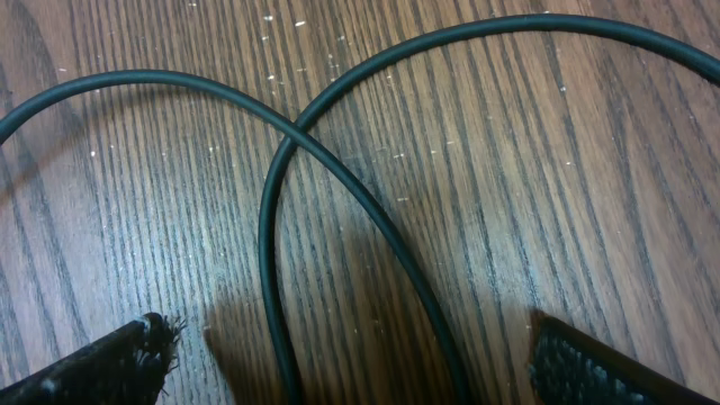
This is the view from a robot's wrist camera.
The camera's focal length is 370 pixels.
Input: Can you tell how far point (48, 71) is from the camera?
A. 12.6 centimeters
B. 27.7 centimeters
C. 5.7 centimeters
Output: A. 12.6 centimeters
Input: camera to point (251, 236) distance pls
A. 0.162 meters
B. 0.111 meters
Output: B. 0.111 meters
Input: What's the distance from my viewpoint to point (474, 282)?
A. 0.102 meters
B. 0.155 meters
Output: A. 0.102 meters
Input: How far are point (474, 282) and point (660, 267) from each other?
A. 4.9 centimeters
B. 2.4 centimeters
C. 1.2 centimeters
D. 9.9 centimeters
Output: A. 4.9 centimeters
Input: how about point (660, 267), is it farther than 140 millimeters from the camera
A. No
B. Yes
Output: A. No
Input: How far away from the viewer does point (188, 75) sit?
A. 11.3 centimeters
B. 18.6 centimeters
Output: A. 11.3 centimeters
